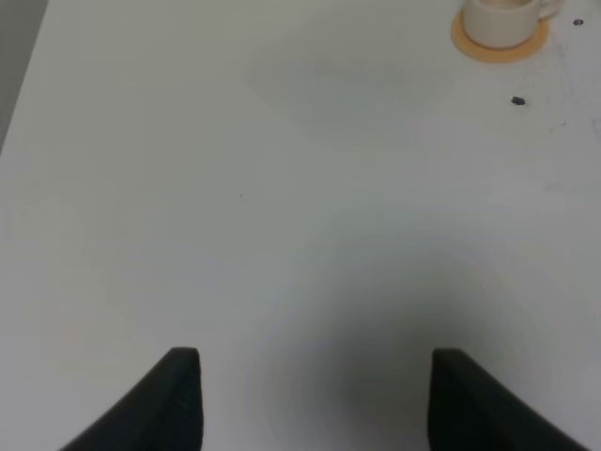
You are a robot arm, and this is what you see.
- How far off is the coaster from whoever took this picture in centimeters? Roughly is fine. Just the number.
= 40
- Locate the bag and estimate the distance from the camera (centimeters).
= Not in this picture.
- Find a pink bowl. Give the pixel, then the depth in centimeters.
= No pink bowl in view.
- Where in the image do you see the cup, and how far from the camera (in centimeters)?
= [501, 16], 38 centimetres
